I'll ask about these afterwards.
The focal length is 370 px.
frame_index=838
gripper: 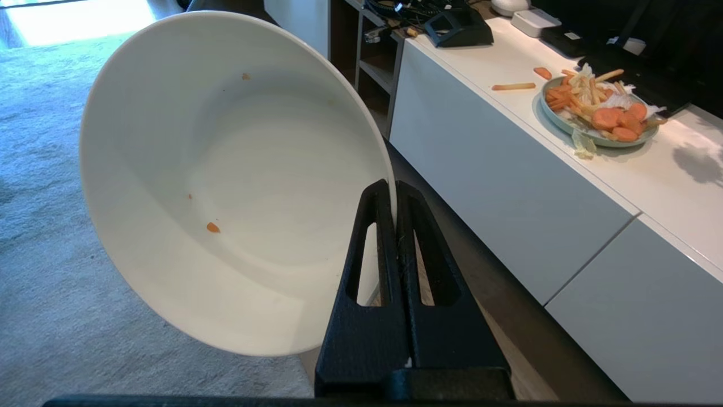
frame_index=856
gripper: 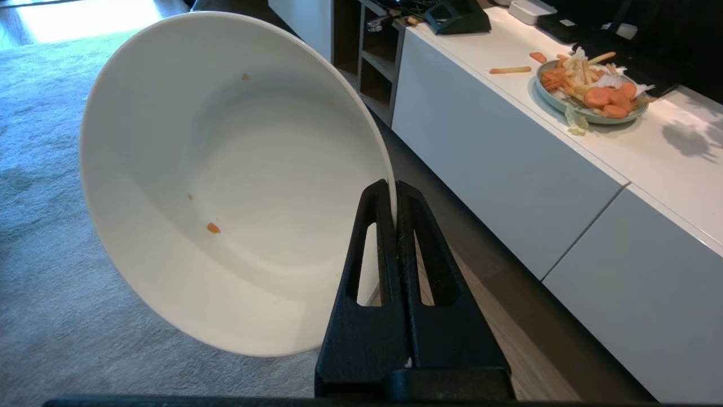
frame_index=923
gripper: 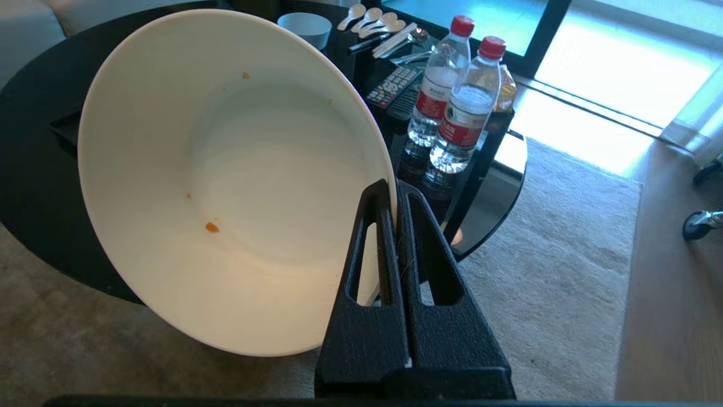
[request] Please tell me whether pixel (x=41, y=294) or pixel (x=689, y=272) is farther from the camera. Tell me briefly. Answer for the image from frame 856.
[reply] Pixel (x=41, y=294) is more distant.
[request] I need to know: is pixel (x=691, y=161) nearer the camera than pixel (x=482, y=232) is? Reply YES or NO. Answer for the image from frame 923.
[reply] NO.
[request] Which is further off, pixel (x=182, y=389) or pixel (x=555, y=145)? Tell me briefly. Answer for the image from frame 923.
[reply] Pixel (x=555, y=145) sits farther back.
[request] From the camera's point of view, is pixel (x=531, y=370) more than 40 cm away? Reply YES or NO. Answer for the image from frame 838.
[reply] YES.
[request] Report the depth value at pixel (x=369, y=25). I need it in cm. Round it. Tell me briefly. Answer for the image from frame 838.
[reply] Looks like 96 cm.
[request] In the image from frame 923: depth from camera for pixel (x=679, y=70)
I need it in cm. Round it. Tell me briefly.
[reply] Its depth is about 188 cm.
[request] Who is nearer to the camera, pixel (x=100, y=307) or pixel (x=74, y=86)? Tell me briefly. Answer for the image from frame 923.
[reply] The closer one is pixel (x=74, y=86).
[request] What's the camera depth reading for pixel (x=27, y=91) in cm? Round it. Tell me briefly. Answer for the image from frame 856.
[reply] Depth: 128 cm.
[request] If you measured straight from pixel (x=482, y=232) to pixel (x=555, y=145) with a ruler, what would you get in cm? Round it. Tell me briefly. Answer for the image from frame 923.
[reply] ~114 cm
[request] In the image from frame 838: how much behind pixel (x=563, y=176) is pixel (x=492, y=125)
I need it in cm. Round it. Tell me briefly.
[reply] Roughly 9 cm.
